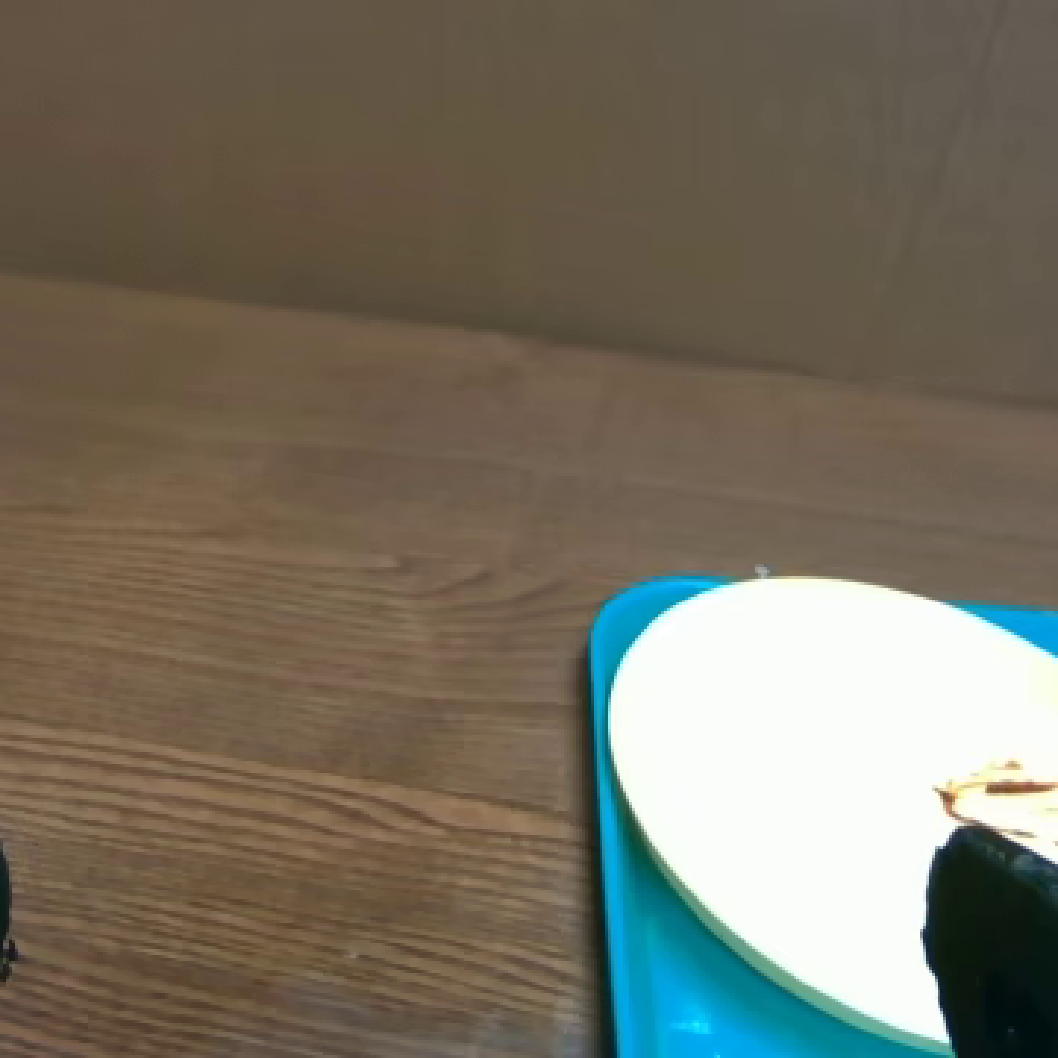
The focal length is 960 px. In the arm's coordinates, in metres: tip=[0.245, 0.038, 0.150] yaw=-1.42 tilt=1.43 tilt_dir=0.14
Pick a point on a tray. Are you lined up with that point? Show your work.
Tray: pixel (703, 1009)
Going straight down, the gripper lands: below the image
Error right in the image ≈ 0.079 m
Error up in the image ≈ 0.078 m
Image right, in the arm's axes = (cos(yaw), sin(yaw)) = (cos(-1.42), sin(-1.42)) = (0.150, -0.989)
Image up, in the arm's axes = (-sin(yaw), cos(yaw)) = (0.989, 0.150)
Move = error right × image right + error up × image up = 0.079 × (0.150, -0.989) + 0.078 × (0.989, 0.150) = (0.089, -0.066) m
New position = tip + move = (0.245, 0.038) + (0.089, -0.066) = (0.334, -0.028) m
Length of the move = √(0.089² + (-0.066)²) = 0.111 m
Lined up (within 0.02 m)? 0.111 ≥ 0.02, so no
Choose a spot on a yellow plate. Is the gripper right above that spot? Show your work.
Yellow plate: pixel (821, 695)
Going straight down, the gripper lands: below the image
Error right in the image ≈ 0.143 m
Error up in the image ≈ 0.193 m
Image right, in the arm's axes = (cos(yaw), sin(yaw)) = (cos(-1.42), sin(-1.42)) = (0.150, -0.989)
Image up, in the arm's axes = (-sin(yaw), cos(yaw)) = (0.989, 0.150)
Move = error right × image right + error up × image up = 0.143 × (0.150, -0.989) + 0.193 × (0.989, 0.150) = (0.212, -0.112) m
New position = tip + move = (0.245, 0.038) + (0.212, -0.112) = (0.457, -0.074) m
Length of the move = √(0.212² + (-0.112)²) = 0.240 m
Lined up (within 0.02 m)? 0.240 ≥ 0.02, so no
